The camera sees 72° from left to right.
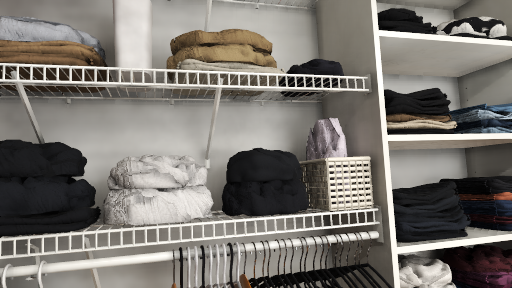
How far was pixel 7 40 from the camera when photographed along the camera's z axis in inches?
30.26

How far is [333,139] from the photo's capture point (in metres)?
1.012

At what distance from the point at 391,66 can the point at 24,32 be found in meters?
1.108

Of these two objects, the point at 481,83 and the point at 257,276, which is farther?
the point at 481,83

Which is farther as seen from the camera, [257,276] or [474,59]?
[474,59]

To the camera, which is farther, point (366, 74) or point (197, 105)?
point (197, 105)

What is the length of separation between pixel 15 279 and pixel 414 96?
1231 mm

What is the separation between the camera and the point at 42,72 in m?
0.826

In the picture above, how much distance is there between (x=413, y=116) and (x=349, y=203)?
319mm

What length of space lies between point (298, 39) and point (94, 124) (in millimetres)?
749

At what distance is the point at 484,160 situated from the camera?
4.419 ft

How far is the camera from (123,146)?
1081mm

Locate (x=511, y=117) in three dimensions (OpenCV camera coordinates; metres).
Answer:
(0.808, -0.084, 1.116)

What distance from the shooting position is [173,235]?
1093mm

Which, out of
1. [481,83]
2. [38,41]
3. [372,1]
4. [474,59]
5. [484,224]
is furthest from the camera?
[481,83]

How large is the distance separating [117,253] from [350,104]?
833 millimetres

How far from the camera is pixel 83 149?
104.9cm

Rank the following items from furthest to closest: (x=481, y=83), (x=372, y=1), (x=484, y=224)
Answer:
1. (x=481, y=83)
2. (x=484, y=224)
3. (x=372, y=1)

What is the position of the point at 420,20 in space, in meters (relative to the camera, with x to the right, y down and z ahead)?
(0.498, -0.374, 1.070)

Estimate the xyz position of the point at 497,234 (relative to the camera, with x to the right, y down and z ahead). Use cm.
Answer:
(70.5, 26.4, 103.1)

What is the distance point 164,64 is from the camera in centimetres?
114.1

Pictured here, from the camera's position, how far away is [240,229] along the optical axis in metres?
1.151

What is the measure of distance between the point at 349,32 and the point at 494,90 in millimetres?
645
